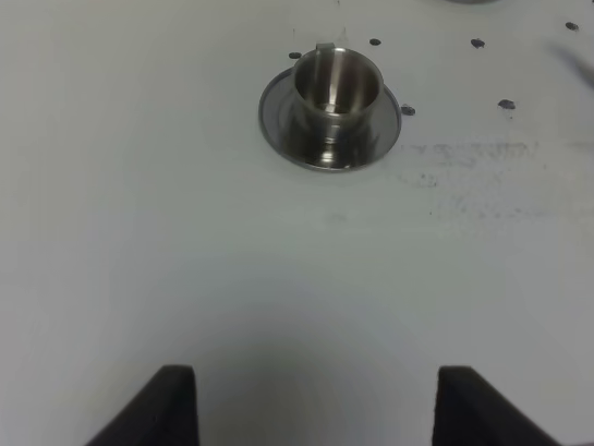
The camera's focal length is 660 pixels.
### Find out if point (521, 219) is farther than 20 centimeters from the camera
Yep

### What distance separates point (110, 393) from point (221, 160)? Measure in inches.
5.9 inches

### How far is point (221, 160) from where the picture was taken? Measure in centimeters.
39.3 centimeters

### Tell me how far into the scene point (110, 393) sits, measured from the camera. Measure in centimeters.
30.5 centimeters

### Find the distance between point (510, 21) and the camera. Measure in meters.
0.494 meters

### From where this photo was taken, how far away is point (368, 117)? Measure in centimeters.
38.5 centimeters

